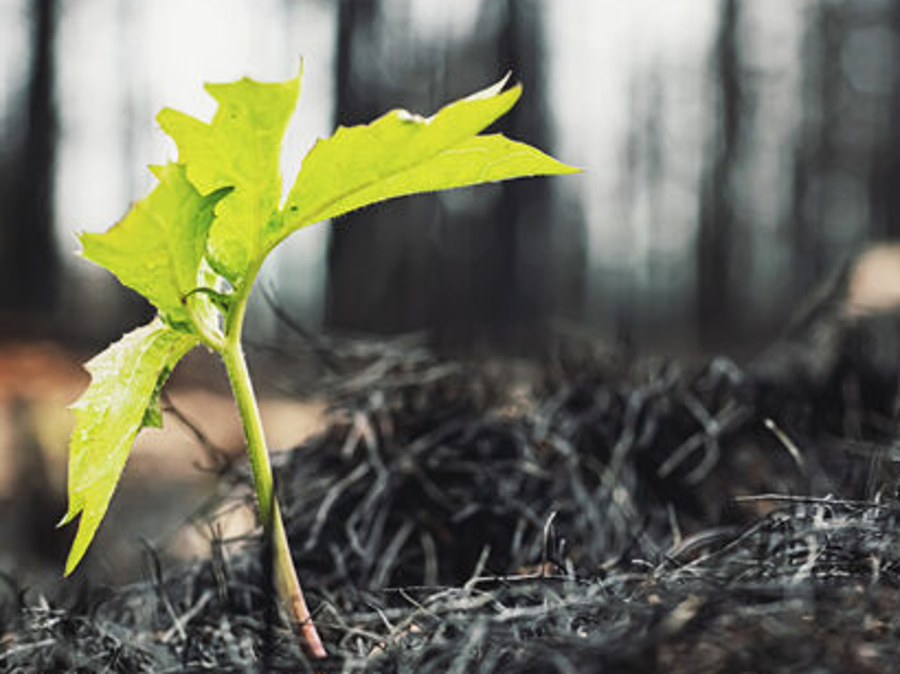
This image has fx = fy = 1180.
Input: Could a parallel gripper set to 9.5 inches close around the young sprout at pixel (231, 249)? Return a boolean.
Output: True
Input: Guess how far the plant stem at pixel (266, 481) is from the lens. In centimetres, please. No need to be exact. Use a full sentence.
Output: The z-distance from the camera to the plant stem at pixel (266, 481) is 25 centimetres.
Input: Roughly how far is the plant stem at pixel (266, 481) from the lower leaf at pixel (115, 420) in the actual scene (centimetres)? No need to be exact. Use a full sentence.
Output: The direct distance between the plant stem at pixel (266, 481) and the lower leaf at pixel (115, 420) works out to 3 centimetres.
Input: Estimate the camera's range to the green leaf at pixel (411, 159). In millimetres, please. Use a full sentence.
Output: Relative to the camera, the green leaf at pixel (411, 159) sits at a depth of 240 millimetres.
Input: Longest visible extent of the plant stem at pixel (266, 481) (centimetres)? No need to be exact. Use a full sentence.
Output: The object referred to as the plant stem at pixel (266, 481) is roughly 8 centimetres long.
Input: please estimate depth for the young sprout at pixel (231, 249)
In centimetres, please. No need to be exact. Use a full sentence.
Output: The distance between the lens and the young sprout at pixel (231, 249) is 25 centimetres.
